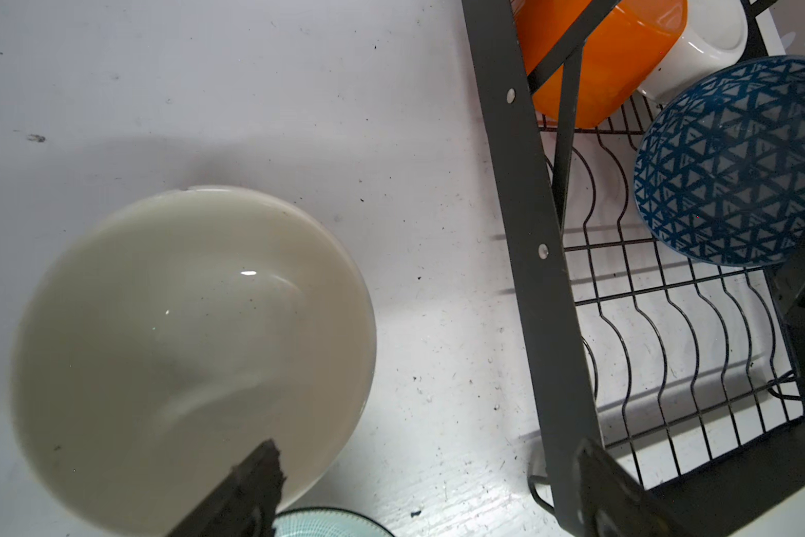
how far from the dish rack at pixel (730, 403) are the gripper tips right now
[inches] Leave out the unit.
13.1
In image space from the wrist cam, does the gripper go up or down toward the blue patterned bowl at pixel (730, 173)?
up
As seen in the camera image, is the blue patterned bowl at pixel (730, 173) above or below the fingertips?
above
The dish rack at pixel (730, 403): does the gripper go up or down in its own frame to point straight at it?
down
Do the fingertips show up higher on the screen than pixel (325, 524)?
yes
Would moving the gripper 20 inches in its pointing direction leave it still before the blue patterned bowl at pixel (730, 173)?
no
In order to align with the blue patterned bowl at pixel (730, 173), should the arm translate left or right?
right
